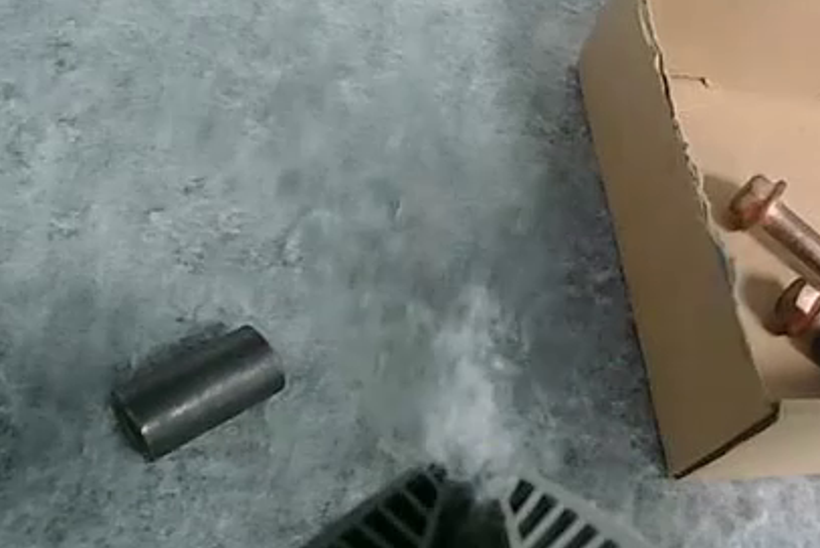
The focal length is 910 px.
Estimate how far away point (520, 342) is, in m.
0.253
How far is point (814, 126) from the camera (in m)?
0.338
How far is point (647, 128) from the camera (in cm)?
25.9
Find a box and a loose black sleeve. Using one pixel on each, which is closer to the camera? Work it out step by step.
Box: at (663, 257), depth ≈ 25.1 cm
Loose black sleeve: at (194, 387), depth ≈ 20.5 cm
Depths: 20.5 < 25.1
Closer to the camera: loose black sleeve
